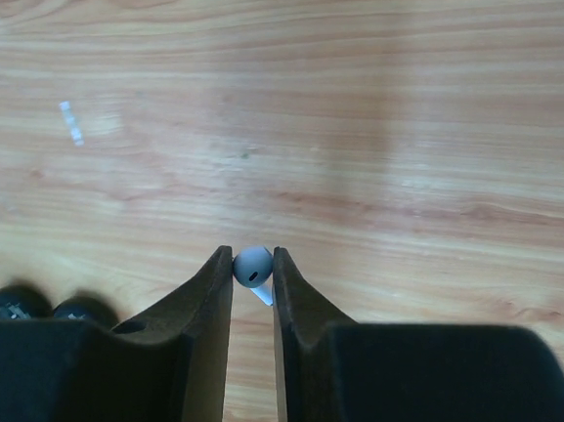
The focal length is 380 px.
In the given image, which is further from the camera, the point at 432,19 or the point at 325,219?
the point at 325,219

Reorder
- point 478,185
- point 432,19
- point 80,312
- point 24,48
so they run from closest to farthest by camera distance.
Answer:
point 432,19 → point 478,185 → point 24,48 → point 80,312

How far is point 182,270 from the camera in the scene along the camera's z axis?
24.6 centimetres

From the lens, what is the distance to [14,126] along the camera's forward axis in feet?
0.751

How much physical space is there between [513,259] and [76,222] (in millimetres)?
261

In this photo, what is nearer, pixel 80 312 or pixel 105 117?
pixel 105 117

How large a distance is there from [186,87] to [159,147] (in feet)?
0.127

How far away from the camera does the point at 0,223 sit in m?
0.265

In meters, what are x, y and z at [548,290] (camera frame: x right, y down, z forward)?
(0.138, 0.041, 0.200)

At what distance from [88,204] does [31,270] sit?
0.285ft

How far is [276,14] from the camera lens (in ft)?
0.570

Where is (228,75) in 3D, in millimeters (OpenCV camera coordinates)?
(-27, -68, 189)

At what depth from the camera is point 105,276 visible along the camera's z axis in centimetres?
26.3

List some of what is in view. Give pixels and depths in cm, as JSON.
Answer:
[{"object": "white earbud", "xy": [253, 267], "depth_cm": 14.1}]

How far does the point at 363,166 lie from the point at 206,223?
0.319 ft

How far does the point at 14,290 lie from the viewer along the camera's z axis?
27.4 centimetres

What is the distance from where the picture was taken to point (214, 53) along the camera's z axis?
186 mm

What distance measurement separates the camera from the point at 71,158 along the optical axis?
229mm
